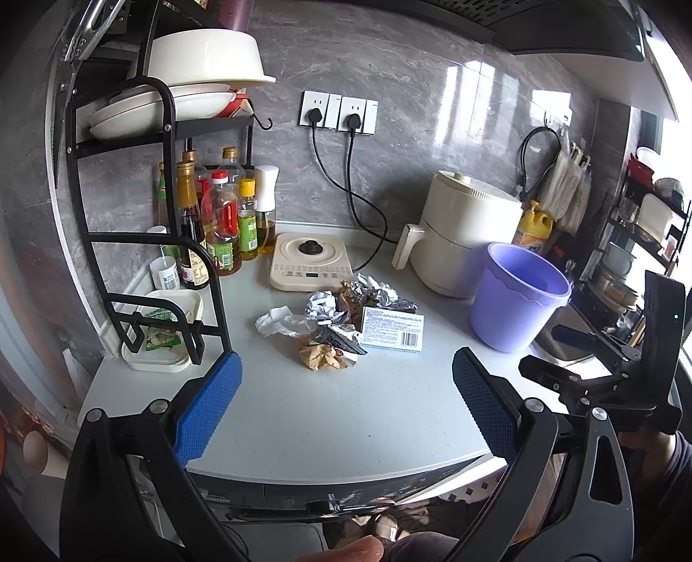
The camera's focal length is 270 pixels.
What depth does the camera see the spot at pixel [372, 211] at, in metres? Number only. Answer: 0.696
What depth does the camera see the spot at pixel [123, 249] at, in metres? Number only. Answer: 0.338
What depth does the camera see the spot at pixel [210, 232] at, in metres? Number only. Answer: 0.475
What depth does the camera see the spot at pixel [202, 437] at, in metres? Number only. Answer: 0.070
